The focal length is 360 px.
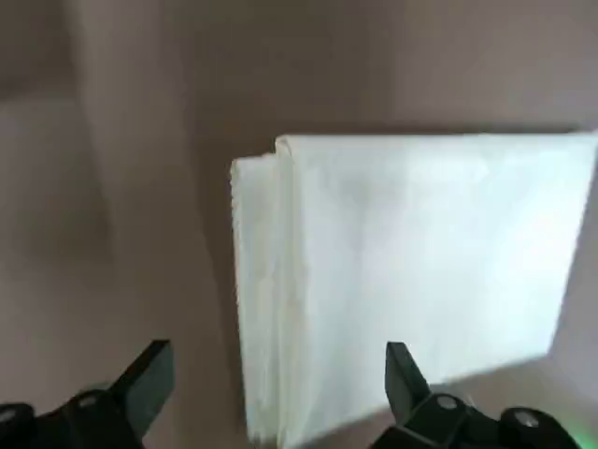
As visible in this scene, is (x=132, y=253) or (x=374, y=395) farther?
(x=374, y=395)

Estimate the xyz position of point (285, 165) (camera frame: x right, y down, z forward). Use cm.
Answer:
(-1.0, -4.3, 23.9)

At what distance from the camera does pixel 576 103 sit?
345mm

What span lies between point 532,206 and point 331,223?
227 mm

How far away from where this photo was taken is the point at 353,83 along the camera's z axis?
254mm

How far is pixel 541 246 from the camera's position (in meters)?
0.38

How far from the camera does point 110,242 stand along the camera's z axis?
0.22 m

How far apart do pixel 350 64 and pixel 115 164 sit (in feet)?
0.55

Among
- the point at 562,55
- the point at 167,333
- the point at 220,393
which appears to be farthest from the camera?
the point at 562,55

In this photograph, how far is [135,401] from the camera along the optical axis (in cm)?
11.0

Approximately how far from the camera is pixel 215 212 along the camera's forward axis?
0.788 feet

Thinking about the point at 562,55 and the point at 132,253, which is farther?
the point at 562,55

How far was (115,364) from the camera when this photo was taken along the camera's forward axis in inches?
9.47

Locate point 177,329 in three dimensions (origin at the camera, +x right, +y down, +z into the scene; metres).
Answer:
(-0.085, 0.069, 0.251)

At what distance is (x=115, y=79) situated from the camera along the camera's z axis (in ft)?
0.65

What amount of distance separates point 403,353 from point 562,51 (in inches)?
13.52

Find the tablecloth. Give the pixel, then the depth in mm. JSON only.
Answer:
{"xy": [401, 271], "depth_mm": 298}

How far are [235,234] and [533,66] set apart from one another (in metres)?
0.29
